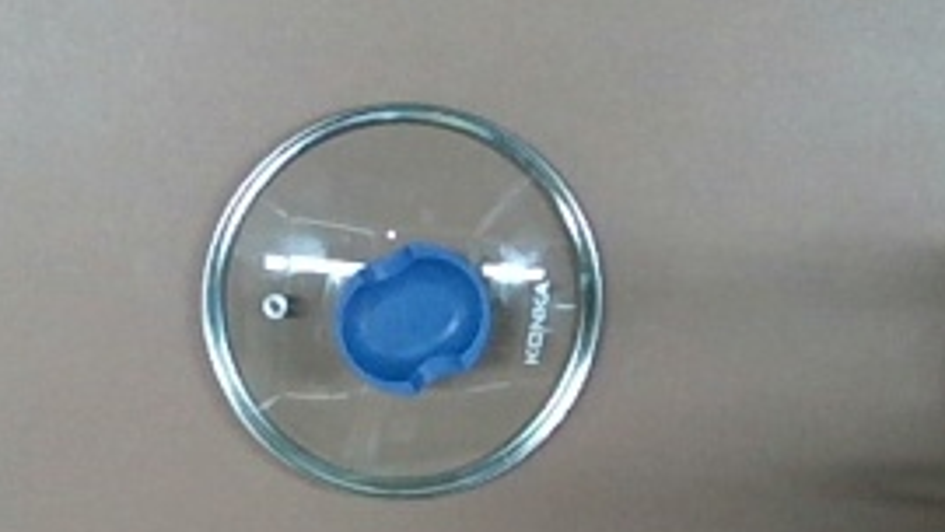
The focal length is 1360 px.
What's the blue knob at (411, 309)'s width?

About 65mm

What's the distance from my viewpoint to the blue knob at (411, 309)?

About 551mm

